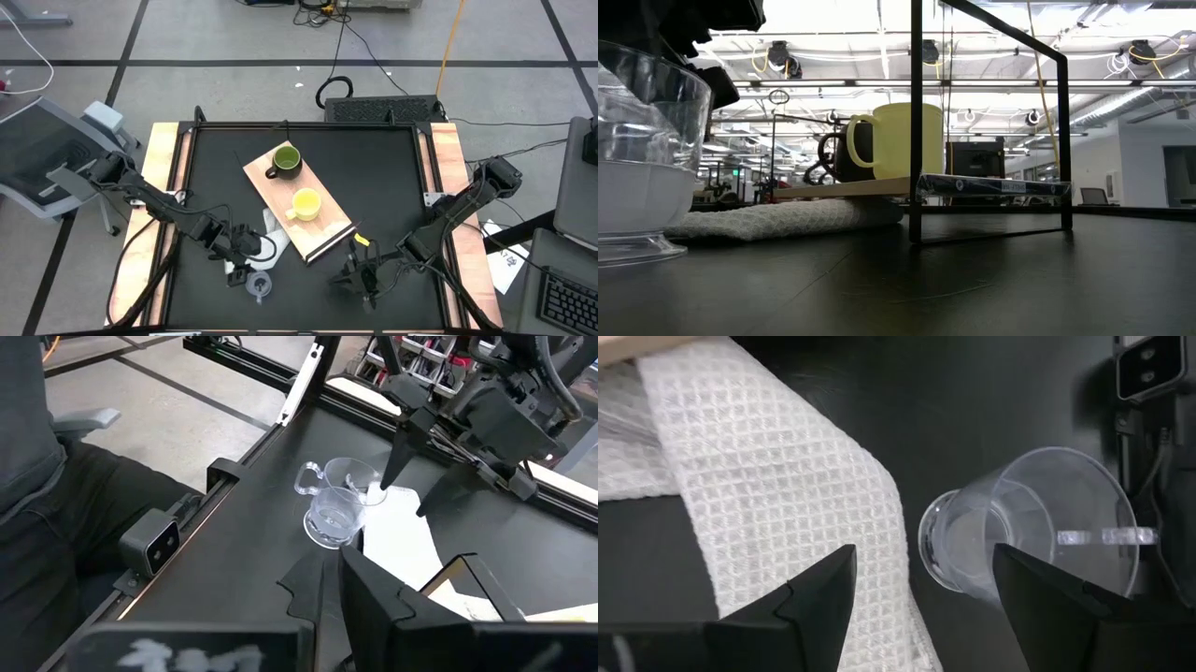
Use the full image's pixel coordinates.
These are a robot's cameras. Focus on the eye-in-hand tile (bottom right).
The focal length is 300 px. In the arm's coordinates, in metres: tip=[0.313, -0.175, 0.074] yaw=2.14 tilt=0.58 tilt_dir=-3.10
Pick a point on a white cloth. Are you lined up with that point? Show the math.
White cloth: at (776, 495)
Where the gripper would land: (886, 557)
Error right in the image: about -0.056 m
Error up in the image: about 0.031 m
Image right, in the arm's axes = (cos(yaw), sin(yaw)) = (cos(2.14), sin(2.14)) = (-0.539, 0.842)
Image up, in the arm's axes = (-sin(yaw), cos(yaw)) = (-0.842, -0.539)
Move = error right * image right + error up * image up = -0.056 * (-0.539, 0.842) + 0.031 * (-0.842, -0.539) = (0.004, -0.064) m
New position = tip + move = (0.313, -0.175) + (0.004, -0.064) = (0.317, -0.239) m
Distance to move = sqrt(0.004^2 + (-0.064)^2) = 0.064 m
Lined up (within 0.02 m)? 0.064 >= 0.02, so no
